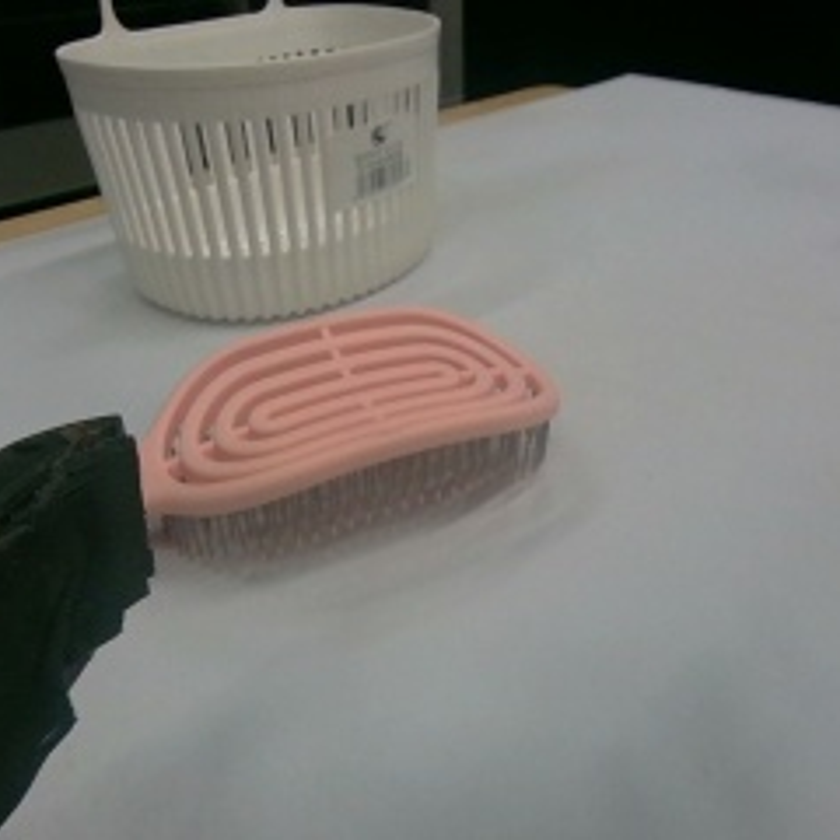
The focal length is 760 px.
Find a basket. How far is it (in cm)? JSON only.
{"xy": [260, 113], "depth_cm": 26.4}
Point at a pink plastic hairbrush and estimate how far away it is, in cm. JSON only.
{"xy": [372, 411], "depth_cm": 20.1}
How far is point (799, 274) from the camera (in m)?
0.347
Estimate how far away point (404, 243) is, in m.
0.338
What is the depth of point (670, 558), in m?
0.202
